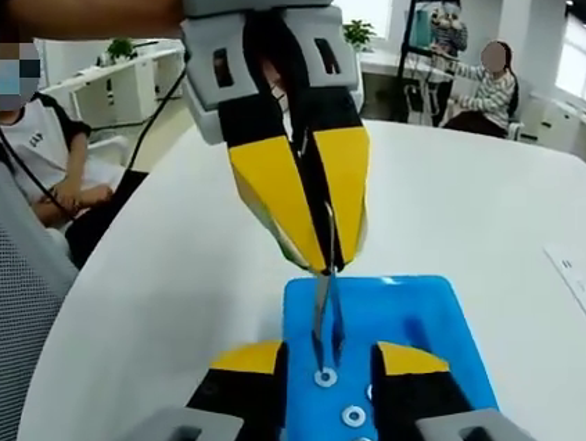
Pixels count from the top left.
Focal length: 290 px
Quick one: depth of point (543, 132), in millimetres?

2604 mm, roughly.

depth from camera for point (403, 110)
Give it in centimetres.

Estimated at 216.6 cm.

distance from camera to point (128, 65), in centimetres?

Maybe 245.8 cm.

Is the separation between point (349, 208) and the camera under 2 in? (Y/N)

N

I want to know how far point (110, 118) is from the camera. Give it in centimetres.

294.9 cm, roughly.

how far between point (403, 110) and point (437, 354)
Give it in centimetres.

Best guess: 236.0 cm.

